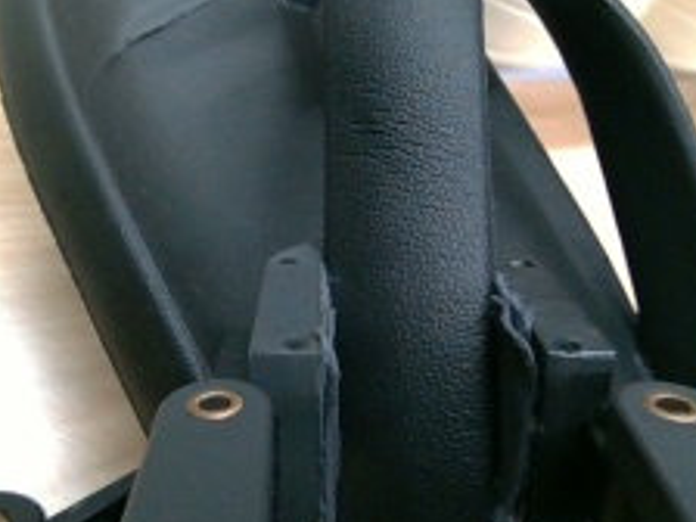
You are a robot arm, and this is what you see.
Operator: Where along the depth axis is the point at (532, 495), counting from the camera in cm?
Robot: Roughly 7.6 centimetres
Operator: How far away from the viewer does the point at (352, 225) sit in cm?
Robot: Roughly 8.2 centimetres
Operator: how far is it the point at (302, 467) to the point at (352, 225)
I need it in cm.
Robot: Roughly 2.9 centimetres
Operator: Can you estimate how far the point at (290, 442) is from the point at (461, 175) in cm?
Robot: Roughly 3.8 centimetres
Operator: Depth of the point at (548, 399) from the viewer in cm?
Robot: Roughly 7.3 centimetres
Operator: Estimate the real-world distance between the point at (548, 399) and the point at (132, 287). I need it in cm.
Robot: Roughly 5.3 centimetres
